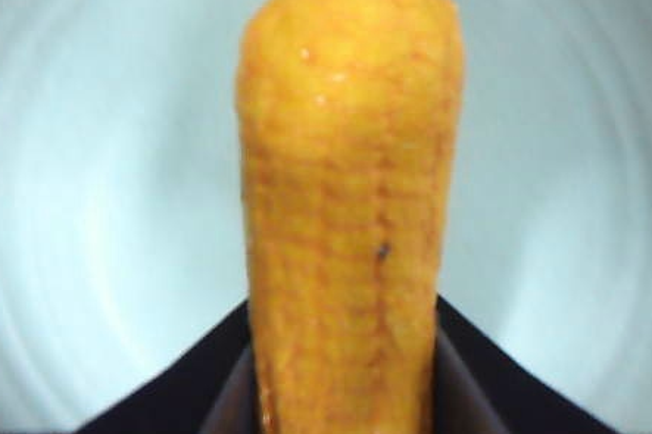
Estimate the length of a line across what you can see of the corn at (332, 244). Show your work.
Physical span ≈ 2.9 cm
Opposite edges: (247, 244), (440, 244)
Apparent span = 440 − 247 = 193 px
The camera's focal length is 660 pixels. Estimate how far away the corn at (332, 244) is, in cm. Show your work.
Depth = focal length × physical span / apparent span = 660 × 2.9 / 193 = 9.9 cm
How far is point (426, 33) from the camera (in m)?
0.091
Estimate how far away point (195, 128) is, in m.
0.158
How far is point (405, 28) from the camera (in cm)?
9.0
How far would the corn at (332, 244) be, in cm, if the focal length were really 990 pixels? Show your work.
Depth = focal length × physical span / apparent span = 990 × 2.9 / 193 = 14.9 cm
